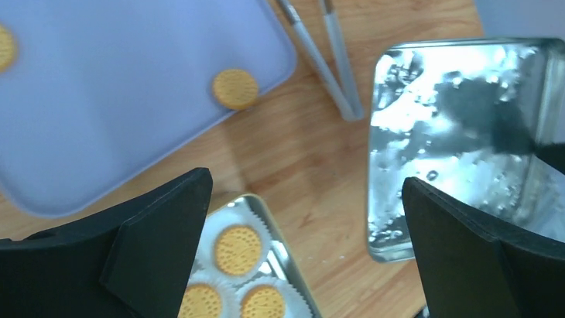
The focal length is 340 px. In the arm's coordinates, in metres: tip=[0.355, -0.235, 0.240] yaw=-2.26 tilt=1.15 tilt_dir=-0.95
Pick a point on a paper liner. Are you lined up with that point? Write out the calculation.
Paper liner: at (231, 217)
Where the gripper would land if lowered straight down: (198, 190)
Gap right in the picture ≈ 0.031 m
Gap up in the picture ≈ -0.025 m
Picture right, in the arm's axes = (cos(yaw), sin(yaw)) = (cos(-2.26), sin(-2.26)) = (-0.636, -0.772)
Picture up, in the arm's axes = (-sin(yaw), cos(yaw)) = (0.772, -0.636)
Move = gap right * picture right + gap up * picture up = 0.031 * (-0.636, -0.772) + (-0.025) * (0.772, -0.636) = (-0.039, -0.008) m
Target = tip + move = (0.355, -0.235) + (-0.039, -0.008) = (0.316, -0.243) m
Length of the move = sqrt((-0.039)^2 + (-0.008)^2) = 0.040 m
Lined up (within 0.02 m)? 0.040 >= 0.02, so no
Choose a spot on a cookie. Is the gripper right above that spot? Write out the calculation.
Cookie: at (235, 87)
Where the gripper would land if lowered straight down: (198, 190)
Gap right in the picture ≈ 0.025 m
Gap up in the picture ≈ 0.109 m
Picture right, in the arm's axes = (cos(yaw), sin(yaw)) = (cos(-2.26), sin(-2.26)) = (-0.636, -0.772)
Picture up, in the arm's axes = (-sin(yaw), cos(yaw)) = (0.772, -0.636)
Move = gap right * picture right + gap up * picture up = 0.025 * (-0.636, -0.772) + 0.109 * (0.772, -0.636) = (0.068, -0.089) m
Target = tip + move = (0.355, -0.235) + (0.068, -0.089) = (0.423, -0.324) m
Length of the move = sqrt(0.068^2 + (-0.089)^2) = 0.112 m
Lined up (within 0.02 m)? 0.112 >= 0.02, so no
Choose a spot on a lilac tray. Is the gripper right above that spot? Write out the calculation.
Lilac tray: at (132, 19)
Where the gripper would land if lowered straight down: (198, 190)
Gap right in the picture ≈ -0.080 m
Gap up in the picture ≈ 0.163 m
Picture right, in the arm's axes = (cos(yaw), sin(yaw)) = (cos(-2.26), sin(-2.26)) = (-0.636, -0.772)
Picture up, in the arm's axes = (-sin(yaw), cos(yaw)) = (0.772, -0.636)
Move = gap right * picture right + gap up * picture up = -0.080 * (-0.636, -0.772) + 0.163 * (0.772, -0.636) = (0.177, -0.042) m
Target = tip + move = (0.355, -0.235) + (0.177, -0.042) = (0.532, -0.277) m
Length of the move = sqrt(0.177^2 + (-0.042)^2) = 0.182 m
Lined up (within 0.02 m)? 0.182 >= 0.02, so no
